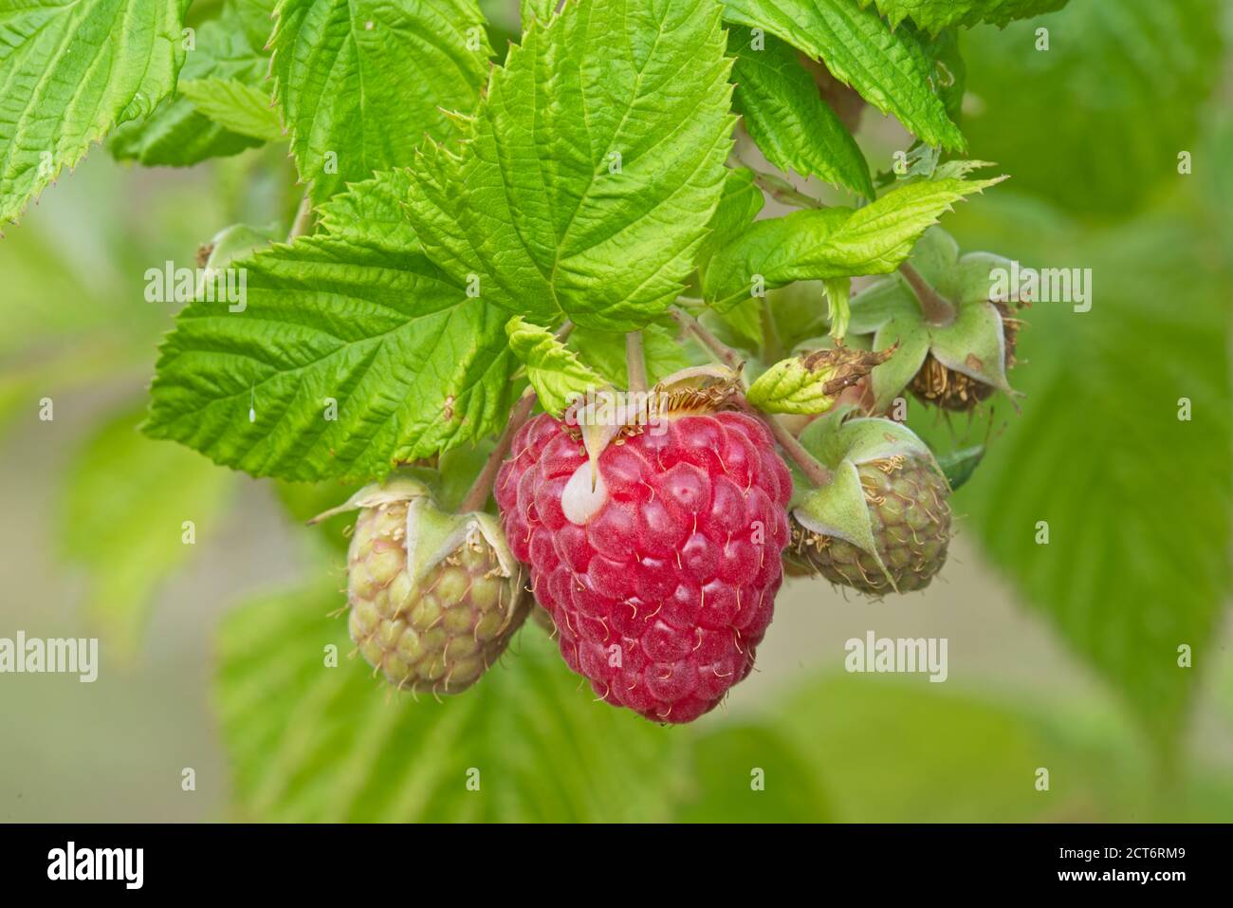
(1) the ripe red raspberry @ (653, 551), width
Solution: 1.8 centimetres
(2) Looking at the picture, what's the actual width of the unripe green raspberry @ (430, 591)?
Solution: 1.3 centimetres
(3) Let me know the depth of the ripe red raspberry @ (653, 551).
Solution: 13.8 centimetres
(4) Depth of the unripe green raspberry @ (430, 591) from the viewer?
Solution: 14.2 centimetres
